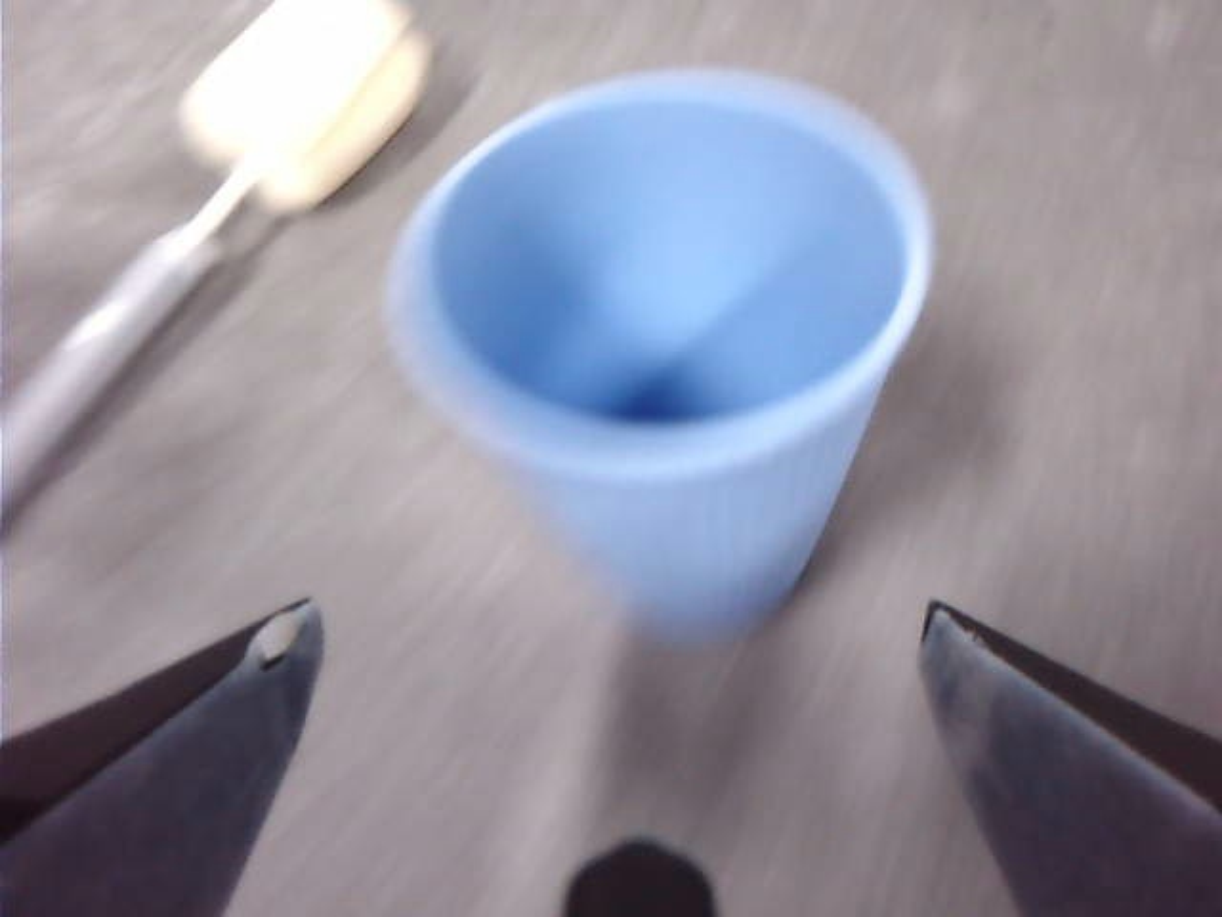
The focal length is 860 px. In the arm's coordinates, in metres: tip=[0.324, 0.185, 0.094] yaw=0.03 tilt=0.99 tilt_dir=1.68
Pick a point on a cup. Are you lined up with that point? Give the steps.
Cup: at (659, 287)
Going straight down, the gripper lands at: (661, 764)
Error right in the picture ≈ 0.006 m
Error up in the picture ≈ 0.079 m
Picture right, in the arm's axes = (cos(yaw), sin(yaw)) = (cos(0.03), sin(0.03)) = (1.000, 0.030)
Picture up, in the arm's axes = (-sin(yaw), cos(yaw)) = (-0.030, 1.000)
Move = error right * picture right + error up * picture up = 0.006 * (1.000, 0.030) + 0.079 * (-0.030, 1.000) = (0.004, 0.079) m
Goal = tip + move = (0.324, 0.185) + (0.004, 0.079) = (0.328, 0.264) m
Length of the move = sqrt(0.004^2 + 0.079^2) = 0.079 m
Lined up (within 0.02 m)? 0.079 >= 0.02, so no
